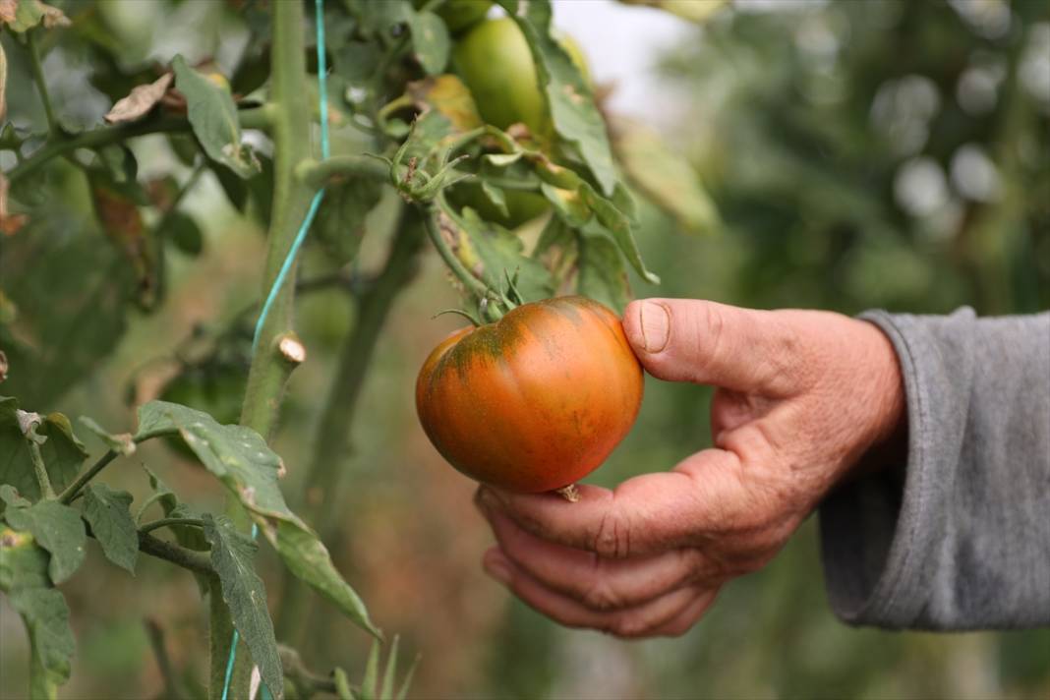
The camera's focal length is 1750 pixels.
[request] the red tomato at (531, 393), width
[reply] 7.4 cm
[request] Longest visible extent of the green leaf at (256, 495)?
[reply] 8.9 cm
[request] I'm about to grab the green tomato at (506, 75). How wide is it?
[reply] 5.1 cm
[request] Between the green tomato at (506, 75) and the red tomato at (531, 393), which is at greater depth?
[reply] The green tomato
